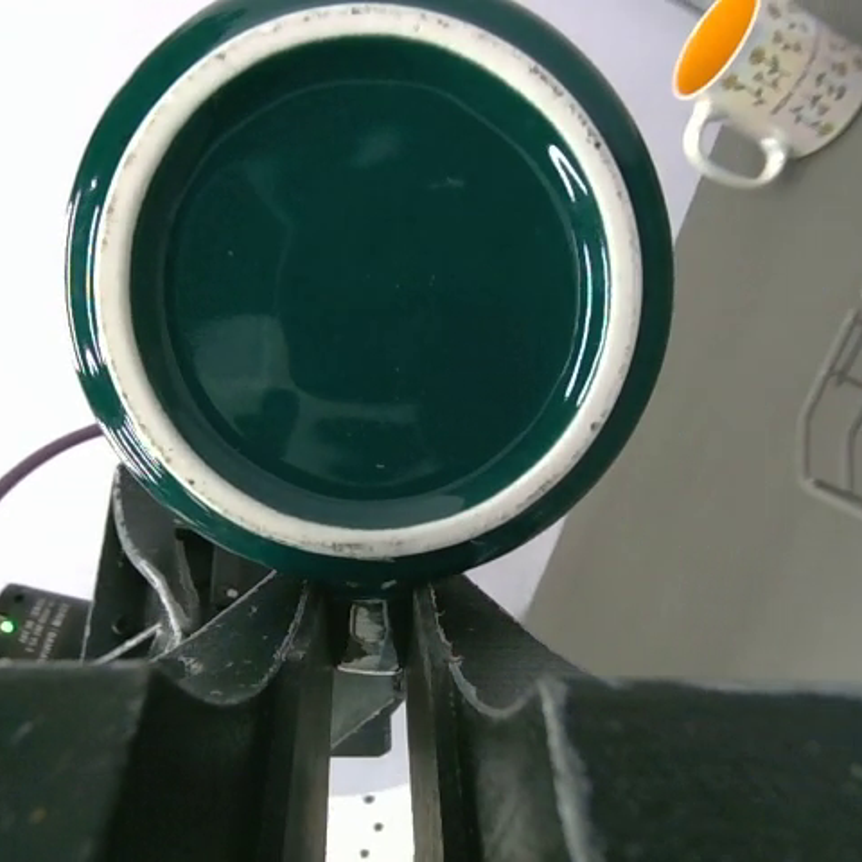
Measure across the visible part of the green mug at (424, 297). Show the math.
True size ~ 7.8 cm
Endpoints: (67, 297), (670, 297)
Size in pixels = 670 - 67 = 603 px
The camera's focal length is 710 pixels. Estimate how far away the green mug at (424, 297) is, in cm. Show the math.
Depth = focal length * true size / size in pixels = 710 * 7.8 / 603 = 9.2 cm
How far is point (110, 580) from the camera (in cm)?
23.8
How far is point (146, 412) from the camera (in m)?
0.089
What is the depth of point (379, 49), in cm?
8.4
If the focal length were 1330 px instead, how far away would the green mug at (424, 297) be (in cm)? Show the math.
Depth = focal length * true size / size in pixels = 1330 * 7.8 / 603 = 17.2 cm
